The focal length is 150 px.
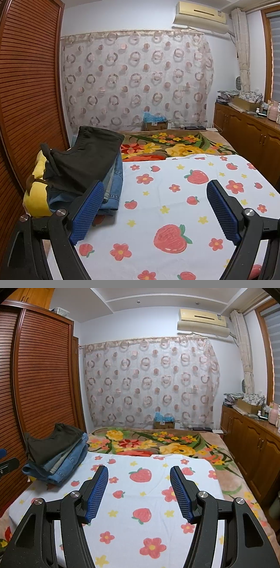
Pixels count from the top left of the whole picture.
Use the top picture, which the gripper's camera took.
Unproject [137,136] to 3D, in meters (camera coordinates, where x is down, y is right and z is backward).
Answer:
(-0.035, -0.026, -1.460)

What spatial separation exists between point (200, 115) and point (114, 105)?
131.7 centimetres

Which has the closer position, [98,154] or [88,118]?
[98,154]

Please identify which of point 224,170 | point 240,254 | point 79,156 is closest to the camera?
point 240,254

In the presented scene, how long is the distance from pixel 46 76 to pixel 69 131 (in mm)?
1486

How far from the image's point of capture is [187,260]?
20.4 cm

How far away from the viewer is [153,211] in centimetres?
33.4

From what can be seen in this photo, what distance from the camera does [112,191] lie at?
322 millimetres

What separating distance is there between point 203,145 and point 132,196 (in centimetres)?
104.1

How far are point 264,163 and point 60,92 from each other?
2.127 m

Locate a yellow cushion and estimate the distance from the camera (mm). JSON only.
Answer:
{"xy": [35, 194], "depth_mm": 444}

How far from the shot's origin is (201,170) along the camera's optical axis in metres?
0.475

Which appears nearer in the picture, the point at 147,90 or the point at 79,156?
the point at 79,156

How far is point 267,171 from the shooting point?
1083 mm

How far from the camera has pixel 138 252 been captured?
23.2cm

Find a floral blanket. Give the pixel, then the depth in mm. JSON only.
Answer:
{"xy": [172, 146], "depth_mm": 1239}

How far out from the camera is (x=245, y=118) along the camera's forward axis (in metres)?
1.447

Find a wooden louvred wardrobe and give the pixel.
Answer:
(23, 79)

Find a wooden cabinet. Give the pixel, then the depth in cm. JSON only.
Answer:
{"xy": [254, 136], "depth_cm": 131.0}

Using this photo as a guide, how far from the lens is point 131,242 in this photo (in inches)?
10.11

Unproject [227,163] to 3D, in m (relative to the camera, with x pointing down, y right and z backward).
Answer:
(0.089, 0.337, -0.496)
